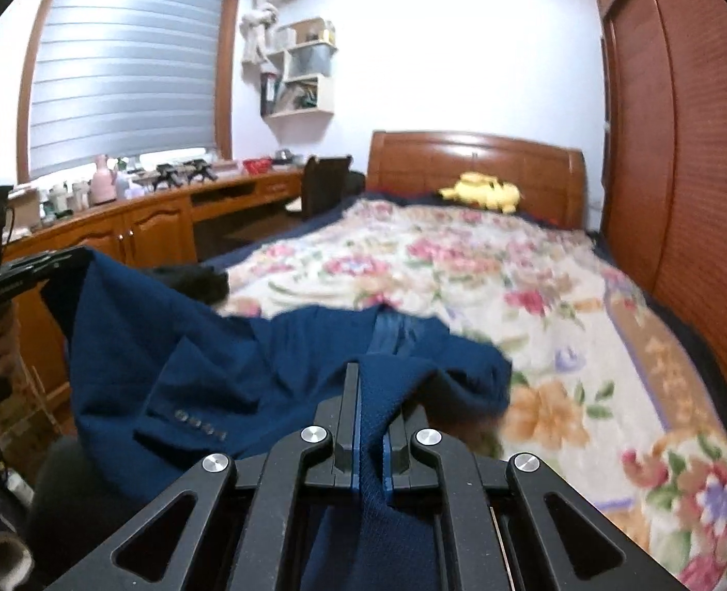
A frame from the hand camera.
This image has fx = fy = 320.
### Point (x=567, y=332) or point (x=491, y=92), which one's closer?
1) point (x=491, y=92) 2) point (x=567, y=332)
2

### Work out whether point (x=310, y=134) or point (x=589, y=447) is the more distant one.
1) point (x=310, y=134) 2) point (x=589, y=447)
1

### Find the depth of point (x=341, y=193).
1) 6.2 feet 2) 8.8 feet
1

